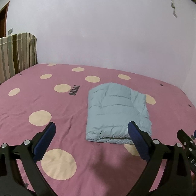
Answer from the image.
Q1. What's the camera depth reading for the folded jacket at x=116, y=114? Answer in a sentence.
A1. The camera is 31.4 cm from the folded jacket at x=116, y=114.

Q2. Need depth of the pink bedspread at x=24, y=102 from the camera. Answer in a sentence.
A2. That's 38.4 cm.

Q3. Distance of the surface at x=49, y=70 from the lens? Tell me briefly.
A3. 79.4 cm from the camera.

